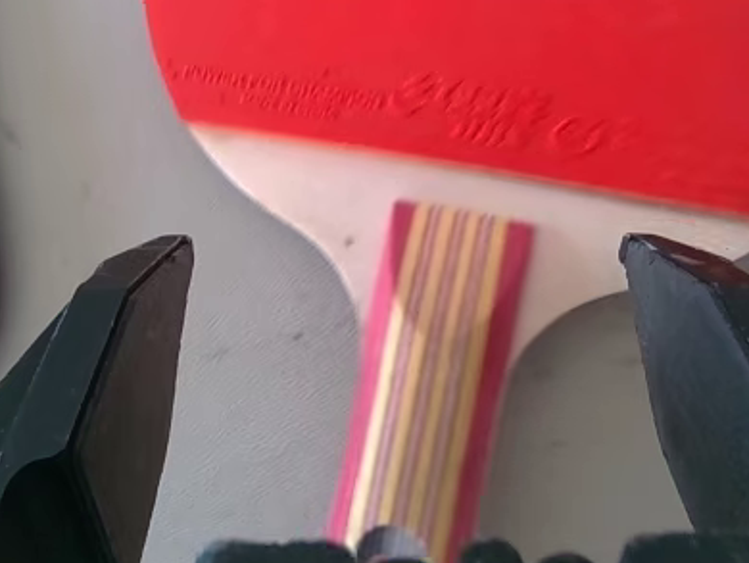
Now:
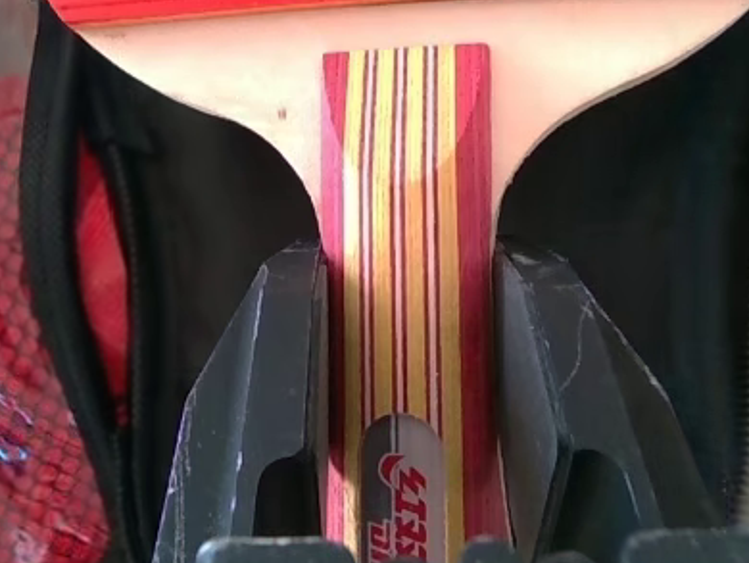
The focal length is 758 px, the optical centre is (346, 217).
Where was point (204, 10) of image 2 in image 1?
moved
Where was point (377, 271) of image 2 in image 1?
moved
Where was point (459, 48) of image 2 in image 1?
moved
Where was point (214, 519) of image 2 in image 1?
on the gripper
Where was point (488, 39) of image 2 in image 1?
moved
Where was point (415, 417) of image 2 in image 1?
moved
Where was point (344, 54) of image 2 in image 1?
moved
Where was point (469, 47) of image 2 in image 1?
moved
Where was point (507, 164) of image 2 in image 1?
moved
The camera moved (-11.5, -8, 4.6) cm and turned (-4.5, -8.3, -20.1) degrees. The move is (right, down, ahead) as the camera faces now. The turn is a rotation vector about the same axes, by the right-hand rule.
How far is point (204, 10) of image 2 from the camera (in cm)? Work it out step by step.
In image 1: it moved, so can't triangulate
Depth: about 11.2 cm
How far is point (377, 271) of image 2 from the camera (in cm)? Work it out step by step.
In image 1: it moved, so can't triangulate
Depth: about 10.5 cm
